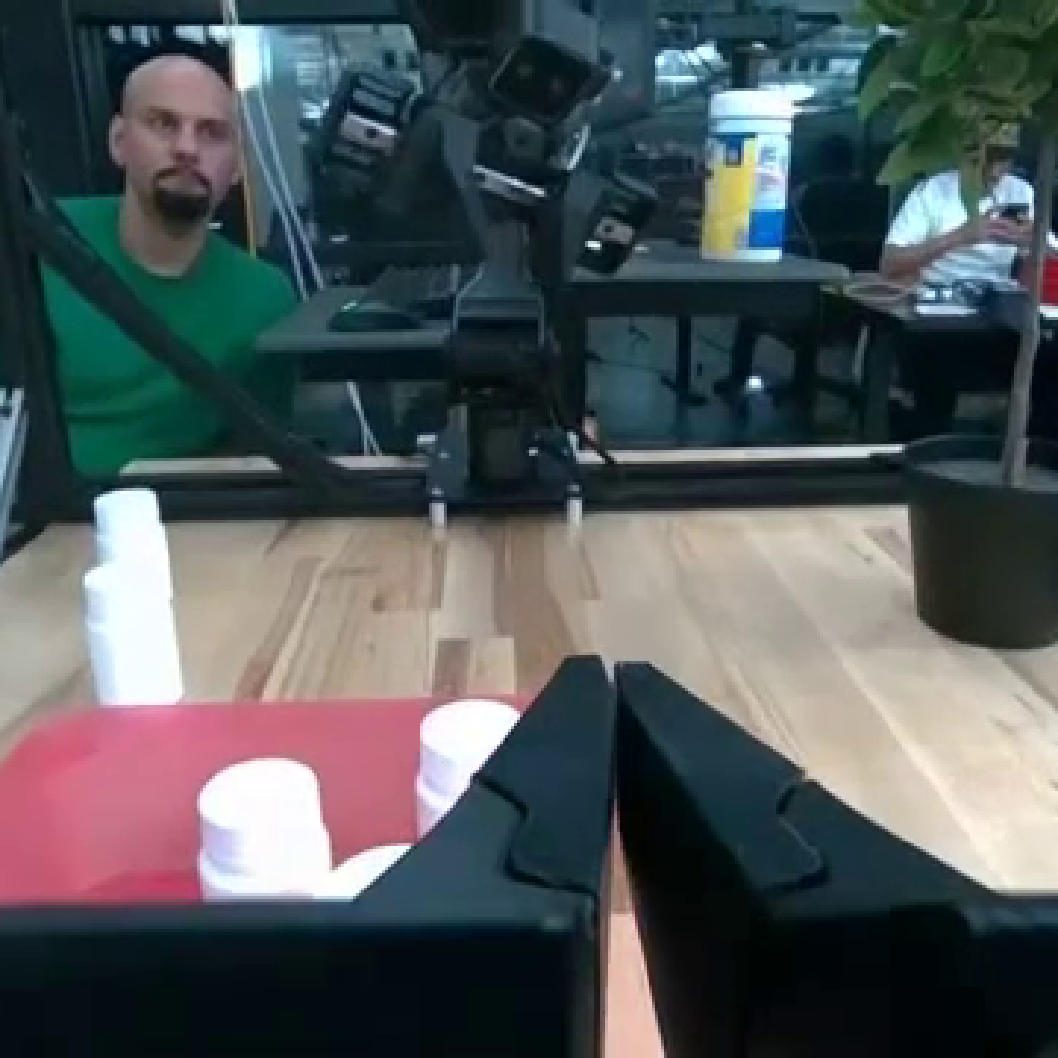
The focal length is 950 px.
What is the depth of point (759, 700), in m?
0.491
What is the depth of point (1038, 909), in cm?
3.5
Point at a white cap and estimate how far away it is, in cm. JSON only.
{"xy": [465, 730], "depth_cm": 32.7}
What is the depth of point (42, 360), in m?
0.730
